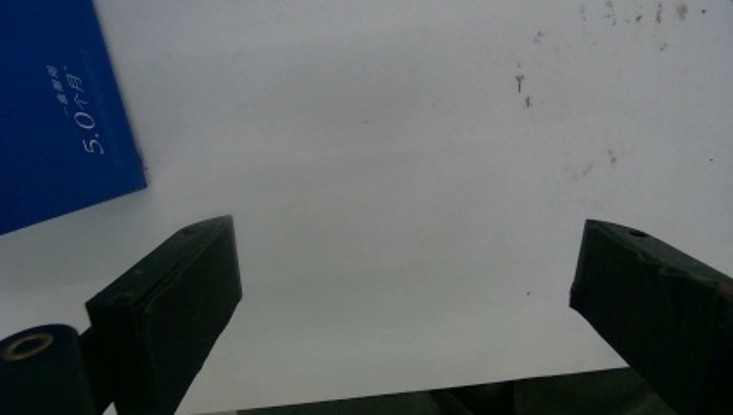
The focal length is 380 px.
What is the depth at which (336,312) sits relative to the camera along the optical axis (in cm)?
20.5

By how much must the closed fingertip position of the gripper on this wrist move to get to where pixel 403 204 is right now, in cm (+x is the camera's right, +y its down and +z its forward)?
(0.9, -0.9, 7.7)

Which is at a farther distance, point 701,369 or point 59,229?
point 59,229

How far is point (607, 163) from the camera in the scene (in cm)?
18.5

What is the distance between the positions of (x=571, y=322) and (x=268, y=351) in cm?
17.0

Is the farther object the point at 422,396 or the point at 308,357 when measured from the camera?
the point at 422,396

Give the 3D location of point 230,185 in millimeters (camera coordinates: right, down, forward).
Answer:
(-68, -11, 188)

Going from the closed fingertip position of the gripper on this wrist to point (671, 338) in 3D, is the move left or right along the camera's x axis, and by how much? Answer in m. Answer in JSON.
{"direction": "right", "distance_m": 0.045}

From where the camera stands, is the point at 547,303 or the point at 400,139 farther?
the point at 547,303

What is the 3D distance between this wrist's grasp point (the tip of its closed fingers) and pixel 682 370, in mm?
70

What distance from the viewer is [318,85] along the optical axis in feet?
0.576

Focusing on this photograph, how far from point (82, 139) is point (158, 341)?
0.124m

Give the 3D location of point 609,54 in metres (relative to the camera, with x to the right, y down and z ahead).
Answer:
(0.112, -0.071, 0.172)

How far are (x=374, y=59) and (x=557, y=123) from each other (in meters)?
0.093

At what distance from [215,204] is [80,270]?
0.279 ft

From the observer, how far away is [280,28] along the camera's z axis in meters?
0.169

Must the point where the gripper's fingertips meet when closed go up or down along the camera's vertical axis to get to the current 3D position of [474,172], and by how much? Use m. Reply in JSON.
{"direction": "up", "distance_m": 0.025}

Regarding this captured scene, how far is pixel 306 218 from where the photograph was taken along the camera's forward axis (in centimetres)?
19.2

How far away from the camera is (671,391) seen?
0.218 feet

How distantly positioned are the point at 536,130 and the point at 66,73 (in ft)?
0.661

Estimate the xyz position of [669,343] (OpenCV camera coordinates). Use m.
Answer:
(0.054, 0.024, 0.066)

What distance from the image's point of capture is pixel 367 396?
0.227 metres

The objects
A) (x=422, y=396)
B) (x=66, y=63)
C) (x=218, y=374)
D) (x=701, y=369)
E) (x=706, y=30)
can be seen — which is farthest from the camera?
(x=422, y=396)

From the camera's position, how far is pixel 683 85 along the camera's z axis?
0.577ft

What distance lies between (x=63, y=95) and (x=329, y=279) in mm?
138

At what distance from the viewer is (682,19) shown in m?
0.169

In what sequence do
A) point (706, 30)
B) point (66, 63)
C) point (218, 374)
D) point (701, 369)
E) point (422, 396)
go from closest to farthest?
point (701, 369), point (66, 63), point (706, 30), point (218, 374), point (422, 396)
